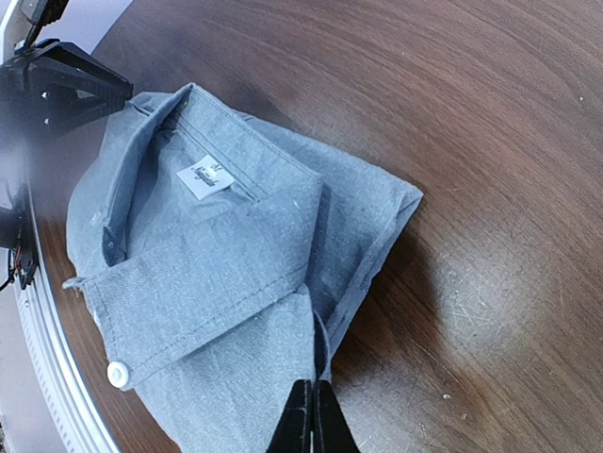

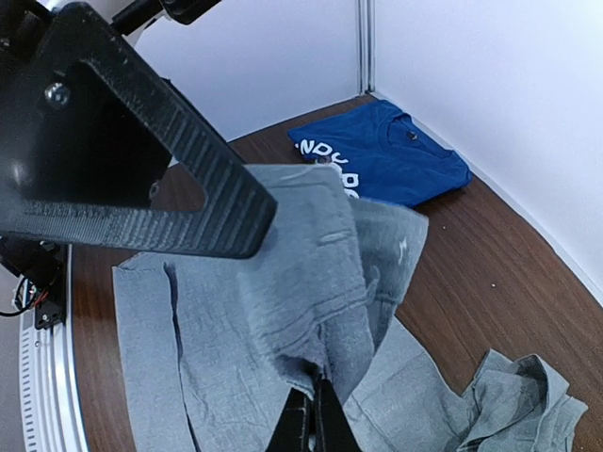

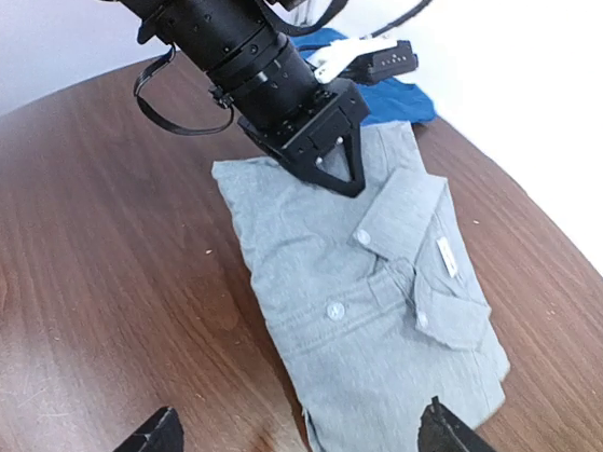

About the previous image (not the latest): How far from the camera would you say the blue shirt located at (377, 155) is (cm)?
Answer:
51.1
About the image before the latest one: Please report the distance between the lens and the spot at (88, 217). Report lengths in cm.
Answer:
6.4
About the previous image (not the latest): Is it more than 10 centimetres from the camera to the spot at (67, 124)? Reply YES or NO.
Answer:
NO
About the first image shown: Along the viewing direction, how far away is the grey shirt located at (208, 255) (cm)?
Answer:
13.0
